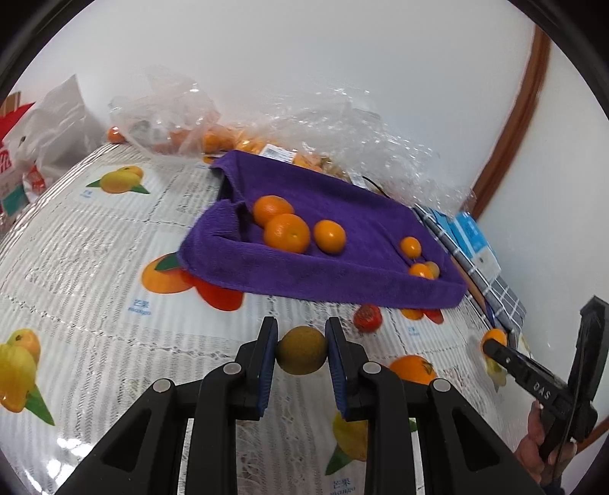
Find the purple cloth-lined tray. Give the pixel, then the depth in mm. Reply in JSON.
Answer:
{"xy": [335, 281], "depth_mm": 190}

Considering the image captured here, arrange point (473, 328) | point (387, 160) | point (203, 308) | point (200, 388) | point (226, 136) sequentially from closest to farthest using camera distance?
point (200, 388) → point (203, 308) → point (473, 328) → point (226, 136) → point (387, 160)

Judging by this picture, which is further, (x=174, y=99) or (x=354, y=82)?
(x=354, y=82)

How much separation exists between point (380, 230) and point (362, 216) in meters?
0.040

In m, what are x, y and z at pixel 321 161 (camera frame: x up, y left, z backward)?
(0.198, -0.041, -0.417)

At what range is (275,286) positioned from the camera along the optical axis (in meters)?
0.180

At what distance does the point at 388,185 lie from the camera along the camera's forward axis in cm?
44.9

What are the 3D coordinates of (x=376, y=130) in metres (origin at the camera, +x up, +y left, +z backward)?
(0.304, -0.172, -0.446)

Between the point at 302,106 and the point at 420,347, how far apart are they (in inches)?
18.44

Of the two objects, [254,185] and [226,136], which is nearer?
[254,185]

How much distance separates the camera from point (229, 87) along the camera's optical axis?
35.5cm

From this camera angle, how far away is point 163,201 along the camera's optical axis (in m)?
0.214

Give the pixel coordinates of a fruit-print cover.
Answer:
(94, 248)

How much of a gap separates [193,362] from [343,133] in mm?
478

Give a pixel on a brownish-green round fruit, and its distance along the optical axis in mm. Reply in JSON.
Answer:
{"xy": [301, 350], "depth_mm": 102}

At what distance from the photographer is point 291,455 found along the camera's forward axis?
0.323 ft

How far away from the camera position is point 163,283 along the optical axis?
152 millimetres

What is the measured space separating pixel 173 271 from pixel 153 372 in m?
0.082

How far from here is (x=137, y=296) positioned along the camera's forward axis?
0.134 metres

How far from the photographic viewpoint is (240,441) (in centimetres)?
9.7
